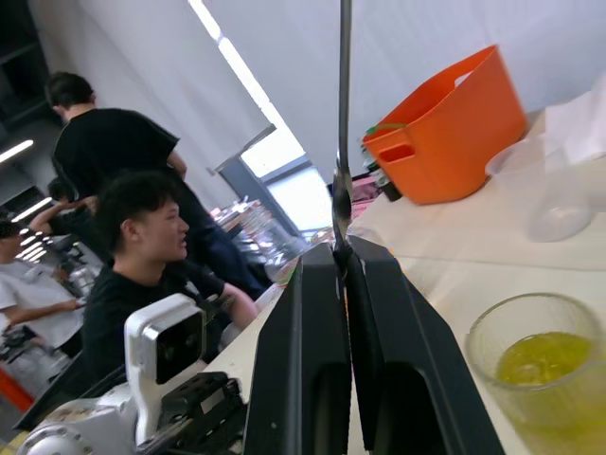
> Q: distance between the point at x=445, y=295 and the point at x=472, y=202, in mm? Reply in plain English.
Measured in 3D, the distance from the point at x=445, y=295 to the point at x=472, y=202 is 203 mm.
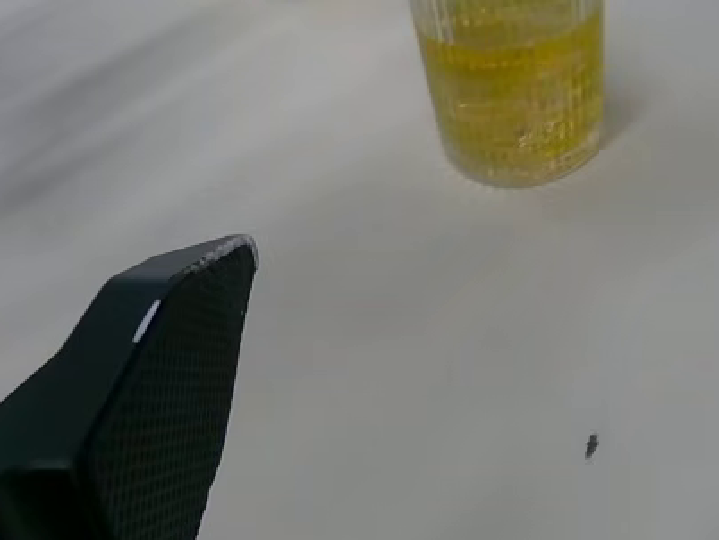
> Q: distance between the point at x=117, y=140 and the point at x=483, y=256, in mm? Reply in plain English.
Measured in 3D, the distance from the point at x=117, y=140 to the point at x=483, y=256 is 200 mm.
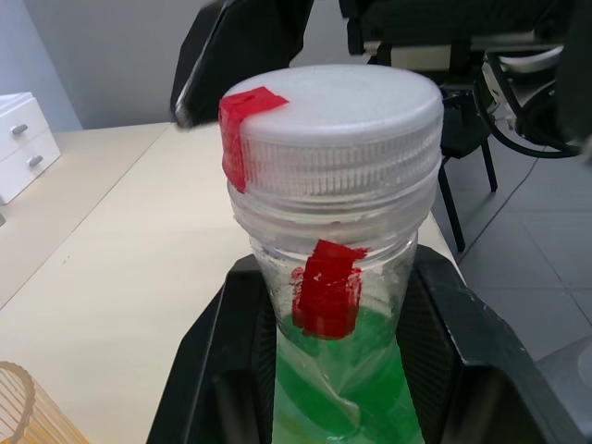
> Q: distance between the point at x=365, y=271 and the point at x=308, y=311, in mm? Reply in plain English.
Measured in 3D, the distance from the point at x=365, y=271 to the point at x=308, y=311 is 13 mm.
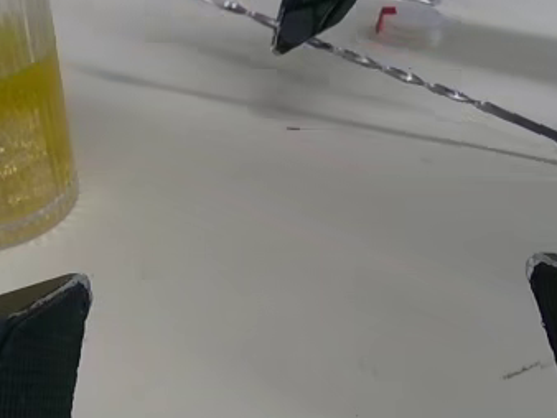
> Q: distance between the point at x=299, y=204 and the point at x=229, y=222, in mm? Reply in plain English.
Measured in 3D, the distance from the point at x=299, y=204 to the point at x=229, y=222 is 30 mm.
